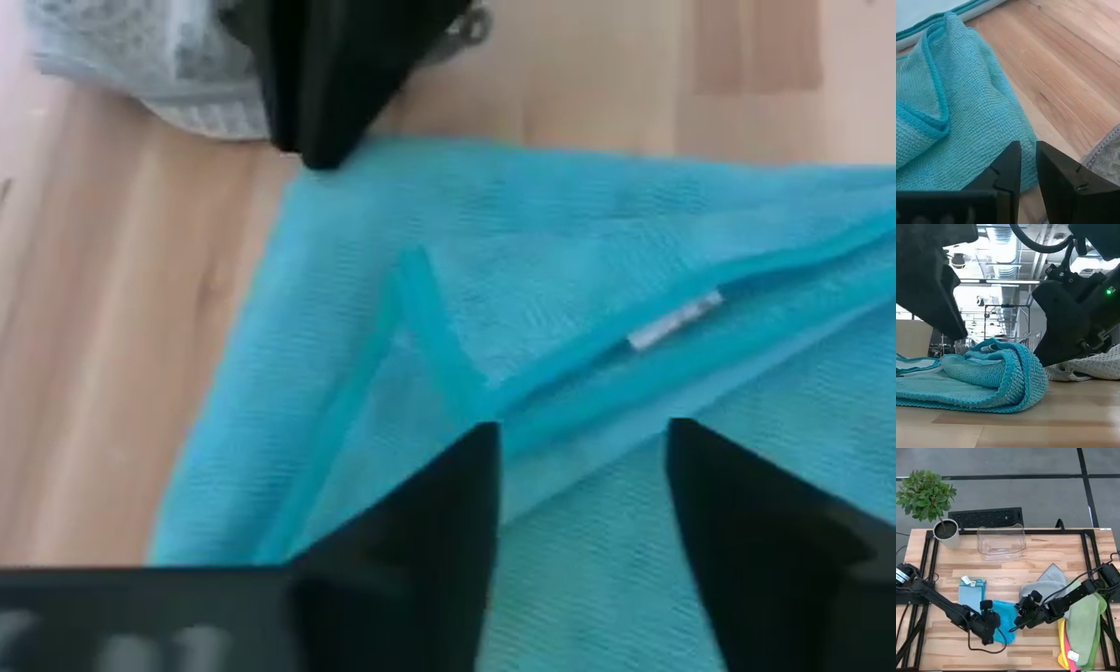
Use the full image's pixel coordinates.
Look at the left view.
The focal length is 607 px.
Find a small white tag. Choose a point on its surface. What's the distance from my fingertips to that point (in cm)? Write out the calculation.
Where the fingertips would meet: at (580, 447), depth: about 11.0 cm
Small white tag: at (673, 321), depth: about 13.9 cm
Forward = object depth - fingertip depth = 13.9 - 11.0 = 2.9 cm
Right of the fingertips: about 2.4 cm
Down from the fingertips: about -2.4 cm
Total distance = sqrt(forward^2 + right^2 + down^2) = sqrt(2.9^2 + 2.4^2 + (-2.4)^2) = 4.5 cm
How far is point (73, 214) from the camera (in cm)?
19.8
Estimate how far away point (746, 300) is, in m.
0.14
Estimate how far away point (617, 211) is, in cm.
15.9
